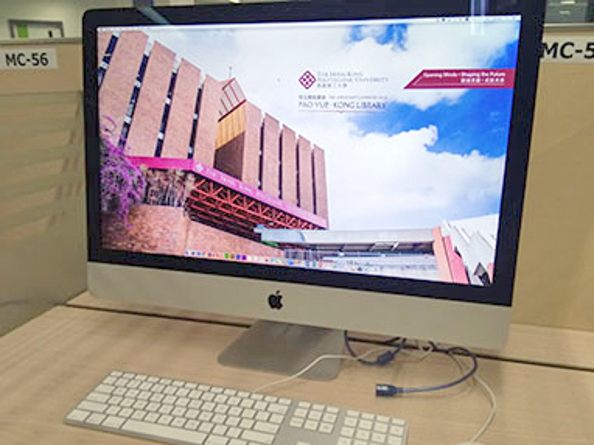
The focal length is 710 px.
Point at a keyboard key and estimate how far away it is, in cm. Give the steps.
Pixel: (164, 431)
Edge pixels: (123, 423), (204, 439)
Size in pixels = sqrt((204 - 123)^2 + (439 - 423)^2) = 83 px
Actual size ≈ 10.1 cm
Distance = focal length * actual size / size in pixels = 710 * 10.1 / 83 = 86.4 cm
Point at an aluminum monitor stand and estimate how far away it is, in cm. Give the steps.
Pixel: (286, 349)
Edge pixels: (226, 349), (342, 350)
Size in pixels = sqrt((342 - 226)^2 + (350 - 349)^2) = 116 px
Actual size ≈ 17.8 cm
Distance = focal length * actual size / size in pixels = 710 * 17.8 / 116 = 108.9 cm
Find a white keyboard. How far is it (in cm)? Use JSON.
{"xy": [249, 427], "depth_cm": 86.9}
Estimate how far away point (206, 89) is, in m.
0.982
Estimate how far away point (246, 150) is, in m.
0.972
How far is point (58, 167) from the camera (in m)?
1.253
